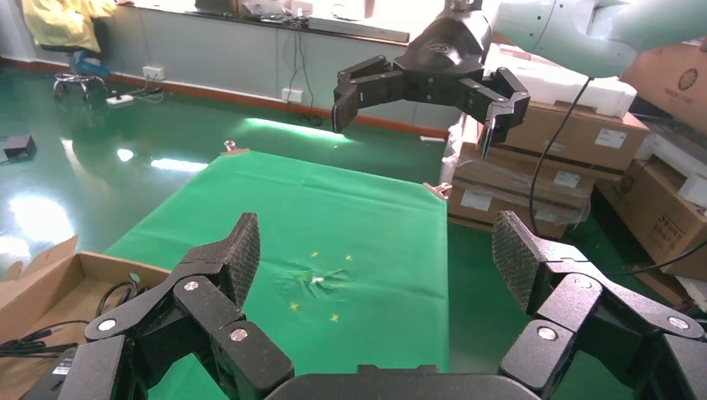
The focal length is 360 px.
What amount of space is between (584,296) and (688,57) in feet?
8.139

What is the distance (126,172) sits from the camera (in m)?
2.250

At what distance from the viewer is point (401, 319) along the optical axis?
1.868ft

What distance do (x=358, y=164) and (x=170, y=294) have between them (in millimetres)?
2524

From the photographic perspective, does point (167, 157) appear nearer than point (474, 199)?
No

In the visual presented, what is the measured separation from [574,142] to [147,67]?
3.457 meters

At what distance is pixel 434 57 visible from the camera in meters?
0.344

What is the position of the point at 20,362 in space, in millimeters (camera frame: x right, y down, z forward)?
(-417, 197, 450)

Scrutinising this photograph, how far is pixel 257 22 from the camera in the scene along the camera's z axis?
284.6 centimetres

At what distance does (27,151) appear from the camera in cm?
236.1

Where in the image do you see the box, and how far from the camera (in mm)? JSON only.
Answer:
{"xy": [49, 272], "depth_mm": 517}

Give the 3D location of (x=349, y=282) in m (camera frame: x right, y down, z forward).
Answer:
(-0.008, 0.135, 0.626)

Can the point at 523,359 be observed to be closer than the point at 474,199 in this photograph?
Yes

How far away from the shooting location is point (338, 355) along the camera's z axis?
50.9 centimetres

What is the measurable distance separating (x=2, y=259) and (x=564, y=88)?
2620mm

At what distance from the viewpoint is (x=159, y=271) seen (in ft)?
1.789

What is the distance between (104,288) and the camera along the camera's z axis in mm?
559
